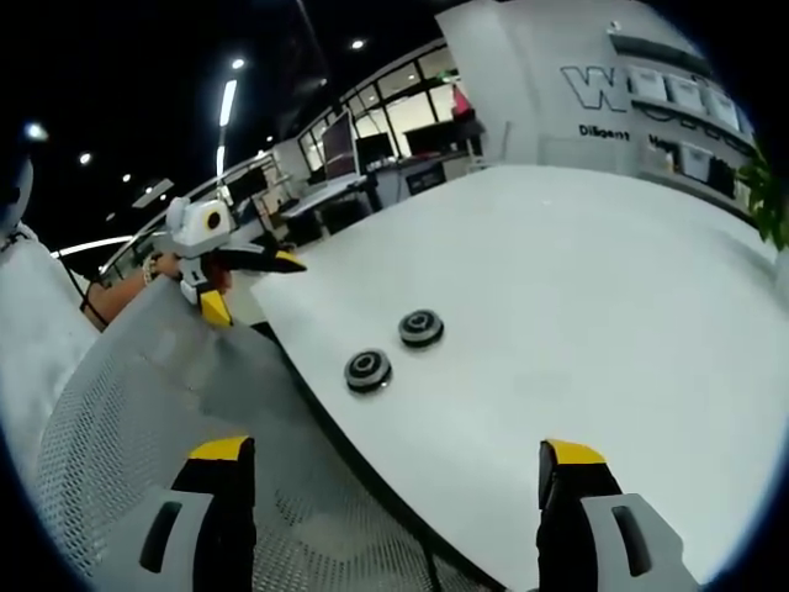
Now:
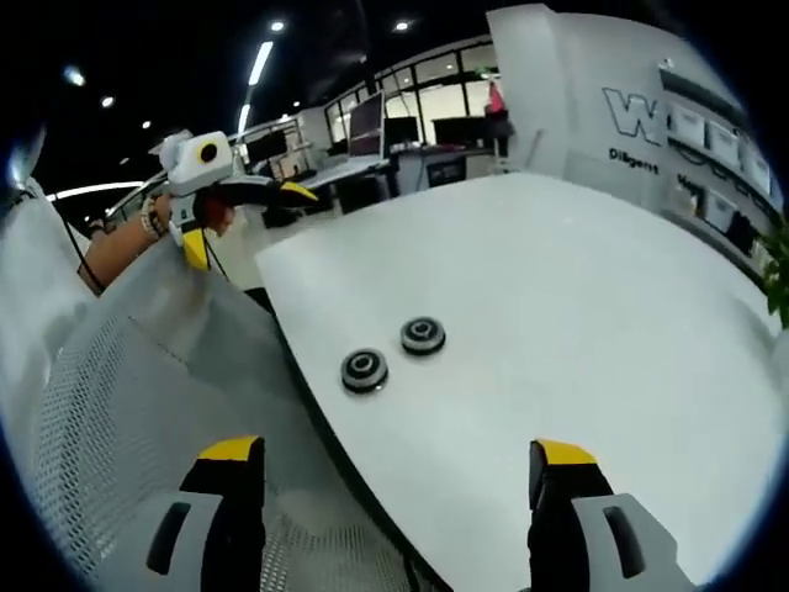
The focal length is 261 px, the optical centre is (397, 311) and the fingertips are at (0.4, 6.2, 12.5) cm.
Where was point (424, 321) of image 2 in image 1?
[420, 313]
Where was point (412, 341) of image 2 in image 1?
[410, 333]
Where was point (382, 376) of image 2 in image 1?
[386, 372]
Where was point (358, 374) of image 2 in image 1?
[361, 373]
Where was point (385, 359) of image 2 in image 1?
[386, 356]
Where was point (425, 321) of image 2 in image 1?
[421, 313]
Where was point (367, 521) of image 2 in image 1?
[392, 525]
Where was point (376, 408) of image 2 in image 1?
[382, 406]
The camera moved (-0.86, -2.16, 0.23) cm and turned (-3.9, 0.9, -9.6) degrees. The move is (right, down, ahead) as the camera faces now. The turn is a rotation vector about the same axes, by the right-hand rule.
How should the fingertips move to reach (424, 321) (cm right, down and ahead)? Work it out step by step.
In image 1: (420, 313)
Lens distortion: small
With the camera's turn undone = (420, 313) rotated by (3.9, -0.9, 9.6) degrees = (417, 299)
Disparity in y = 299 - 321 = -22 px
Pixels from centre = 299 - 311 = -12 px
Depth = (focal length · move down - pixels from centre · move ahead) / disparity = (261 · (-2.16) - (-12) · 0.23) / (-22) = (-563.76 - (-2.76)) / (-22) = -561 / (-22) = 25.5 cm
Right of the camera = (x - centre x) · depth / focal length = (424 - 397) · 25.5 / 261 = 2.6 cm
Down from the camera = (y - centre y) · depth / focal length = (321 - 311) · 25.5 / 261 = 1.0 cm
From the fingertips = (right, down, depth) - fingertips = (2.6, 1.0, 25.5) - (0.4, 6.2, 12.5) = (2.2, -5.2, 13.0) cm
Would the fingertips close on that exact spot? no
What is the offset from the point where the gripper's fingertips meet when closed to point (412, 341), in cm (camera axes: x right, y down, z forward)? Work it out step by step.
In image 1: (410, 333)
Lens distortion: small
With the camera's turn undone = (410, 333) rotated by (3.9, -0.9, 9.6) degrees = (404, 317)
Disparity in y = 317 - 341 = -24 px
Pixels from centre = 317 - 311 = 6 px
Depth = (focal length · move down - pixels from centre · move ahead) / disparity = (261 · (-2.16) - 6 · 0.23) / (-24) = (-563.76 - 1.38) / (-24) = -565.14 / (-24) = 23.5 cm
Right of the camera = (x - centre x) · depth / focal length = (412 - 397) · 23.5 / 261 = 1.4 cm
Down from the camera = (y - centre y) · depth / focal length = (341 - 311) · 23.5 / 261 = 2.7 cm
From the fingertips = (right, down, depth) - fingertips = (1.4, 2.7, 23.5) - (0.4, 6.2, 12.5) = (1.0, -3.5, 11.0) cm
Would the fingertips close on that exact spot? no
